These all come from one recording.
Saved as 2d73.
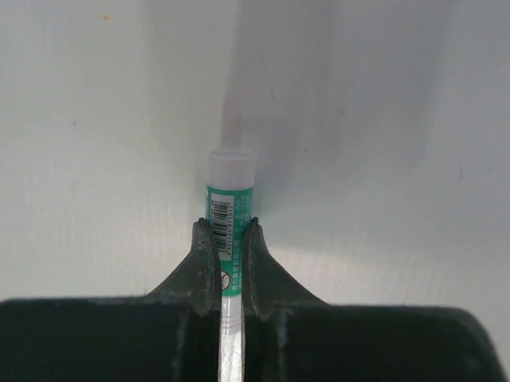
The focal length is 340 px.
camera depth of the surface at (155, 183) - 6.3 in
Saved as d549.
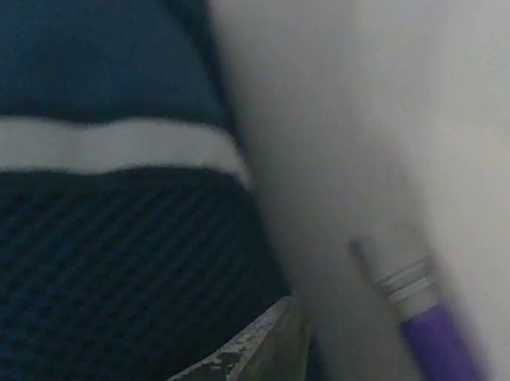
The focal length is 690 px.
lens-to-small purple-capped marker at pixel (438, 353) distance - 7.1 in
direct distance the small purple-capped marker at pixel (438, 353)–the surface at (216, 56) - 4.6 in
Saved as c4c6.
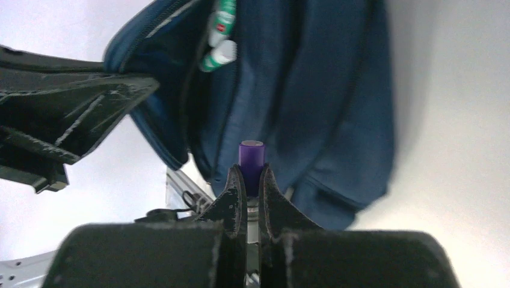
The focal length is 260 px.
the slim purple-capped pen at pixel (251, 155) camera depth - 5.0 in
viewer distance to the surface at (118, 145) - 26.6 in
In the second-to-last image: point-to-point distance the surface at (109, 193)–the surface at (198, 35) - 3.1 in
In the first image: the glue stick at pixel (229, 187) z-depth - 5.1 in
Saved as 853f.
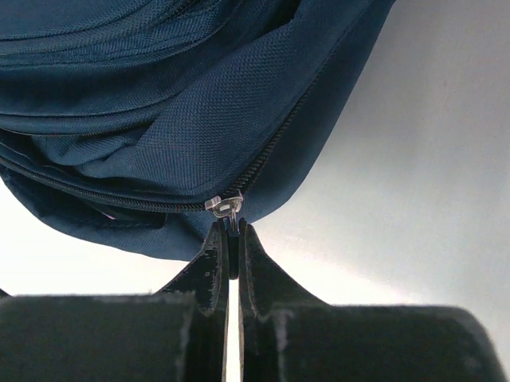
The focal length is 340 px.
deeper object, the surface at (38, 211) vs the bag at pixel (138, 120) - the surface at (38, 211)
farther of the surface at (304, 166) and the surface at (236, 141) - the surface at (304, 166)
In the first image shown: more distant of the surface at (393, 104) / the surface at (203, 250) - the surface at (393, 104)
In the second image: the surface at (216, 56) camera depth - 9.1 in
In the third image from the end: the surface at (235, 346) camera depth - 4.4 in
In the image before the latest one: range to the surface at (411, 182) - 8.6 in
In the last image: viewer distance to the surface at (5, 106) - 6.0 in
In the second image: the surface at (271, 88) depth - 8.6 in
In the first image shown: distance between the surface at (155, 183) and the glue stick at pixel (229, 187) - 1.9 in
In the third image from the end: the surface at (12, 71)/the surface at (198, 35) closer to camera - the surface at (12, 71)
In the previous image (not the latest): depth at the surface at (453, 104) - 7.5 in
